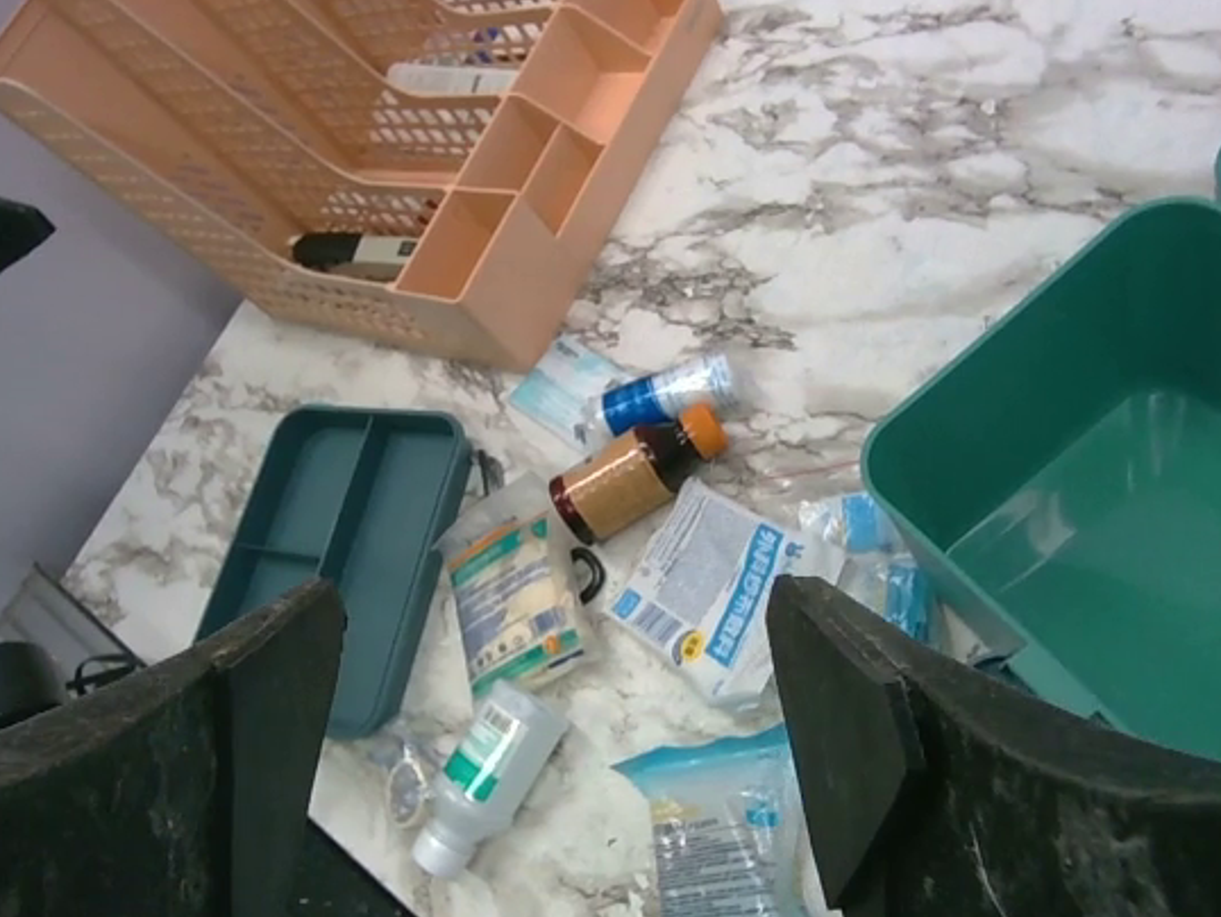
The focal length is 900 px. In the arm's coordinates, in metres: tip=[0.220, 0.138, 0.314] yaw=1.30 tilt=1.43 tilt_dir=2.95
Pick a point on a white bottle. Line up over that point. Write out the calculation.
White bottle: at (514, 736)
Spot straight below the gripper: (908, 833)
Offset right in the image ≈ -0.176 m
Offset up in the image ≈ 0.056 m
Image right, in the arm's axes = (cos(yaw), sin(yaw)) = (cos(1.30), sin(1.30)) = (0.267, 0.964)
Image up, in the arm's axes = (-sin(yaw), cos(yaw)) = (-0.964, 0.267)
Move = offset right * image right + offset up * image up = -0.176 * (0.267, 0.964) + 0.056 * (-0.964, 0.267) = (-0.101, -0.155) m
New position = tip + move = (0.220, 0.138) + (-0.101, -0.155) = (0.119, -0.017) m
Length of the move = sqrt((-0.101)^2 + (-0.155)^2) = 0.185 m
Lined up before the move (within 0.02 m)? 0.185 >= 0.02, so no
